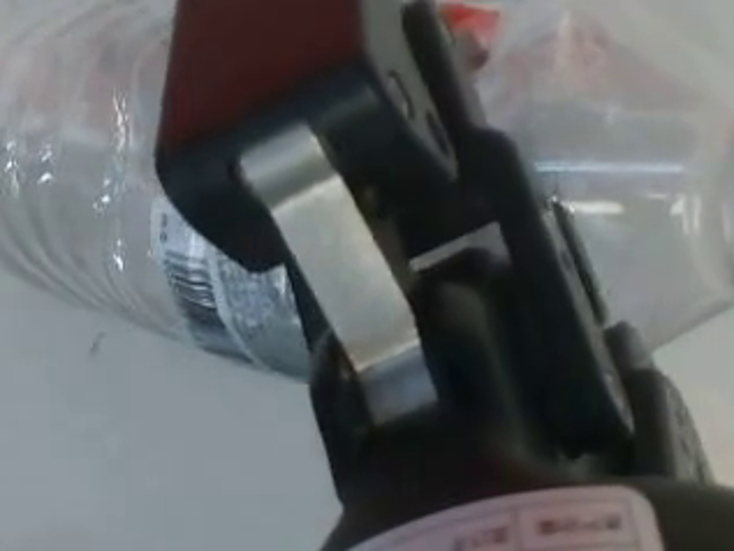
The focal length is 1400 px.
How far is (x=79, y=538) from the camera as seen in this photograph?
2.206ft

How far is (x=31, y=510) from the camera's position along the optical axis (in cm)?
65.5

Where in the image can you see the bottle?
[116, 204]

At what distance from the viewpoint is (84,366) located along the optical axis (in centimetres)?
57.5

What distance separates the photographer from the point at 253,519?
655mm

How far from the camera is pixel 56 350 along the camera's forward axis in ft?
1.858

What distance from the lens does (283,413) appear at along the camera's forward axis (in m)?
0.593

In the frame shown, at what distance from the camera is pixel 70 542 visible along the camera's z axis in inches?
26.55
